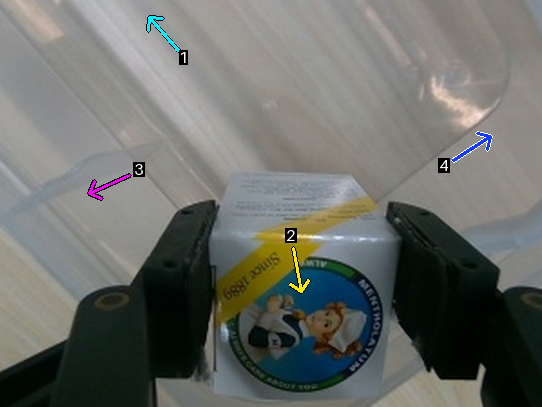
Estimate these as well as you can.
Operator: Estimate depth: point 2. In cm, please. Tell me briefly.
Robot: Roughly 8.3 cm.
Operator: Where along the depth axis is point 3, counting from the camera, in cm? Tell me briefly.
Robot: The depth is 19.4 cm.
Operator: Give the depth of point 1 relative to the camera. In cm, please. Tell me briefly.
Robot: I'd estimate 17.9 cm.
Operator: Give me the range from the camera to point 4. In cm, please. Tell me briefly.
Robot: I'd estimate 20.2 cm.
